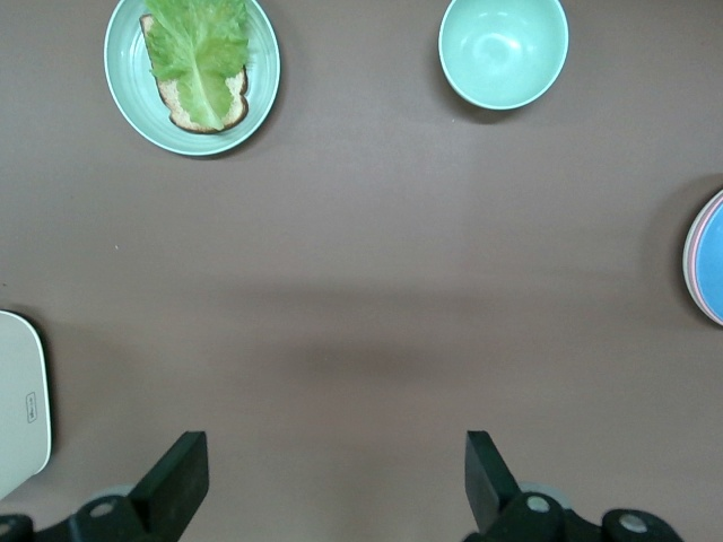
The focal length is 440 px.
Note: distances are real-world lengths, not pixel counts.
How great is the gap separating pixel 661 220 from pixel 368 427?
450 mm

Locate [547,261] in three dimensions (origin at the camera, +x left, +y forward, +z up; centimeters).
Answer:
(-22.6, 54.1, 1.8)

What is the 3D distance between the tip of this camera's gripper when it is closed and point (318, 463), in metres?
0.47

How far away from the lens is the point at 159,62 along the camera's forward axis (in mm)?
489

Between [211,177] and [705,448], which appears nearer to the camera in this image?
[211,177]

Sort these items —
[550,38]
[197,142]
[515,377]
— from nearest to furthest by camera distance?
[550,38] → [197,142] → [515,377]

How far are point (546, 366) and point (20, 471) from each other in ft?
2.22

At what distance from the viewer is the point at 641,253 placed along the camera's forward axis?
1.760 feet

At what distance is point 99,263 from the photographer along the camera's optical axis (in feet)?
1.82

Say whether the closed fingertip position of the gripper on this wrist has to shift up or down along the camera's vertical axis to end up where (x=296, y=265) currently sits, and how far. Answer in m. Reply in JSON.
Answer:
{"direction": "up", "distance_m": 0.075}

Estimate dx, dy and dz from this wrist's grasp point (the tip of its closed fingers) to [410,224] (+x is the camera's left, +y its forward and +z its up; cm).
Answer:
(-6.6, 37.2, 12.6)

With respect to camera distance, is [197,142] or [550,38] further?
[197,142]

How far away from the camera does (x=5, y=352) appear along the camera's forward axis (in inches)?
20.35

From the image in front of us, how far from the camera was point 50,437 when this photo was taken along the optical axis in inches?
23.22

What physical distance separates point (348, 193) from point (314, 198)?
42 mm

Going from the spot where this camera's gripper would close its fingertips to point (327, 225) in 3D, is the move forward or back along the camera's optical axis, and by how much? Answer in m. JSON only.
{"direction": "forward", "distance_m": 0.375}

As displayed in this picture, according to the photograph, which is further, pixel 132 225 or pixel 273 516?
pixel 273 516

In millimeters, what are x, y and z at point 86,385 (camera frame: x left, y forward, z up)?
(375, 584, -148)

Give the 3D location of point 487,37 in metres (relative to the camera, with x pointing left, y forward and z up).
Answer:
(-0.137, 0.487, 0.267)

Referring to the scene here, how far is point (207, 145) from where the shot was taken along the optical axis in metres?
0.52

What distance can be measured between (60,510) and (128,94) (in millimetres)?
579

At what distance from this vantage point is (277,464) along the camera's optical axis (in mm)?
596

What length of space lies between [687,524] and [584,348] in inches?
11.63

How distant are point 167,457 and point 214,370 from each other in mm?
473

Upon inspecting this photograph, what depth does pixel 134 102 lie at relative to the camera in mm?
508

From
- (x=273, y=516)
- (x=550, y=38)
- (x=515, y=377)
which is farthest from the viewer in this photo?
(x=273, y=516)

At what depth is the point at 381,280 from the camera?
548mm
